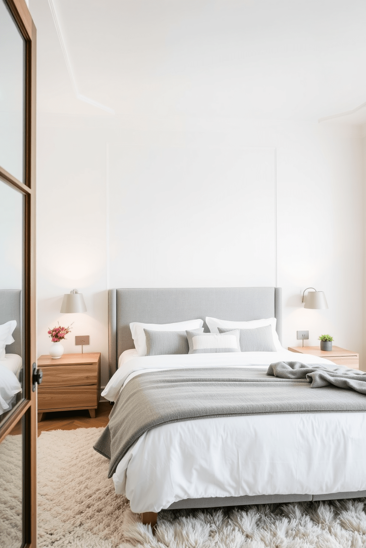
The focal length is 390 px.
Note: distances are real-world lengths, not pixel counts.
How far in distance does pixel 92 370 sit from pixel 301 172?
3.03 m

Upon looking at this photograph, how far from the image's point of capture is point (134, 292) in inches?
153

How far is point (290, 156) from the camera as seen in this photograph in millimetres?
4281

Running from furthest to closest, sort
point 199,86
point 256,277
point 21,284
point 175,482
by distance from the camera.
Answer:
1. point 256,277
2. point 199,86
3. point 175,482
4. point 21,284

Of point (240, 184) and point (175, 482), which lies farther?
point (240, 184)

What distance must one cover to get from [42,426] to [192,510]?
1764mm

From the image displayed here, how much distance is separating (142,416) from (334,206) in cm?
336

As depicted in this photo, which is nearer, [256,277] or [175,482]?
[175,482]

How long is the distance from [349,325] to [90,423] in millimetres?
2949

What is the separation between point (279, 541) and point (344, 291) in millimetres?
3058

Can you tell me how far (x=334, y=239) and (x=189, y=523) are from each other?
11.0 feet

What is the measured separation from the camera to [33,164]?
1.44 metres

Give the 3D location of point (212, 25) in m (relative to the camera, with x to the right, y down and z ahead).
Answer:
(0.19, -1.65, 2.57)

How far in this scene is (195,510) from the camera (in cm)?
210

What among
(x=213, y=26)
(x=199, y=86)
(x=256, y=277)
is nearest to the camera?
(x=213, y=26)

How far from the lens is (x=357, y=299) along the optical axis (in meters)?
4.39

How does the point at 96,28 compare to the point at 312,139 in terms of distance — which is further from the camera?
the point at 312,139

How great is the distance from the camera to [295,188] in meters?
4.29

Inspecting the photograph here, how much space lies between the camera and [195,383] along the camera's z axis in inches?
95.8

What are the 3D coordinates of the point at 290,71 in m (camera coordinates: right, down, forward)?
(0.88, -1.66, 3.18)

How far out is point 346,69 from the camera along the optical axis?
3156mm

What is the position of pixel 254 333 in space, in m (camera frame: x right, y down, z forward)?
(0.67, 0.56, 3.67)

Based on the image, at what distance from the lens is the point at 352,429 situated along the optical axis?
2027 millimetres
